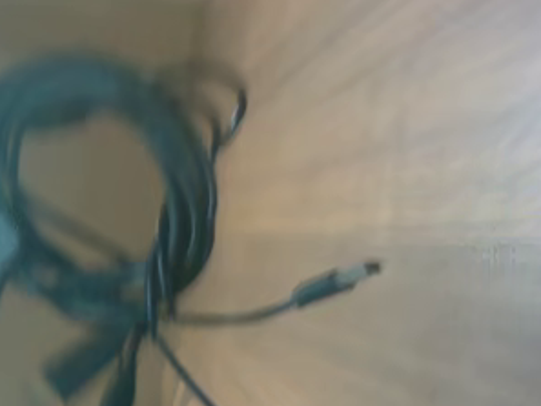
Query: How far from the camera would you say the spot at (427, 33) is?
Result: Roughly 0.335 m.
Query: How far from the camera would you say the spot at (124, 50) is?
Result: Roughly 0.944 m.
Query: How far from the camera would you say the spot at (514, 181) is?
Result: Roughly 0.259 m.
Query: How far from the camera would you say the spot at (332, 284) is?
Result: Roughly 0.405 m.
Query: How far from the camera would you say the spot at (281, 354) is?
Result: Roughly 0.474 m.
